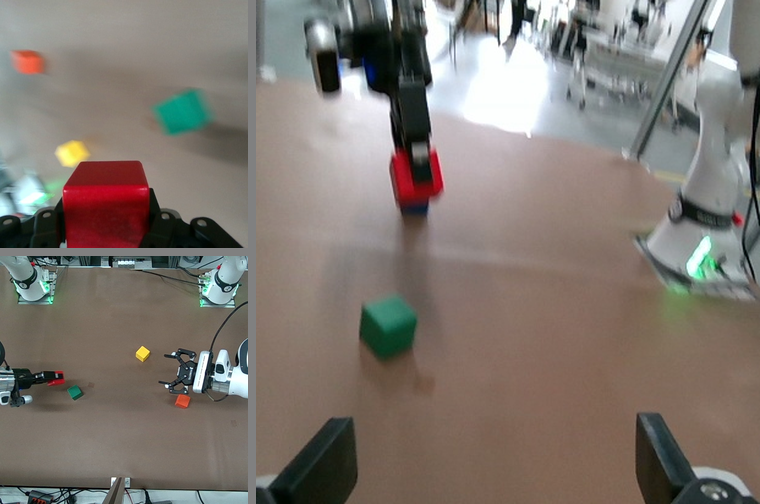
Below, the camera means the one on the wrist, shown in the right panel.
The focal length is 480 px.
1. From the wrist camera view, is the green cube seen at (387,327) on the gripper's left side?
yes
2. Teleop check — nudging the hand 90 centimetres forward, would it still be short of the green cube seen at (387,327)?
no
